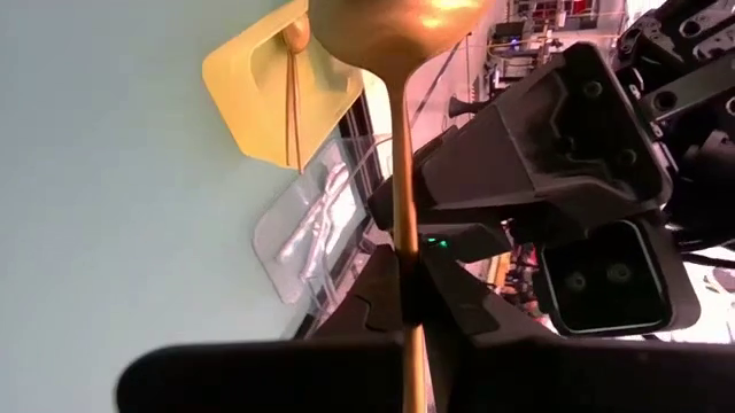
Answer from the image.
distance the spot at pixel (26, 329) and the gold spoon at (396, 126)
Measure in centimeters. Reply in plain English. Looks like 28.6 centimetres.
distance the spot at pixel (239, 16) and the spot at pixel (30, 204)
Measure in centimeters. Reply in plain English. Looks like 24.8 centimetres.
distance the spot at pixel (155, 342) and the spot at pixel (89, 158)
Measure in centimeters. Reply in plain English. Looks like 16.7 centimetres.
distance the spot at pixel (373, 57) and the spot at pixel (636, 93)
Measure in centimeters. Reply in plain English. Looks like 9.8 centimetres.
Tell me the distance from the viewpoint to the gold spoon at (396, 126). Measure in centimeters. Reply in plain English. Roughly 10.1 centimetres.
The spot at pixel (30, 204) vs the spot at pixel (239, 16): is the first one nearer the camera? (Y/N) Y.
Depth reading at the spot at pixel (89, 158), in centimeters? Reply in plain English. I'd say 26.2 centimetres.
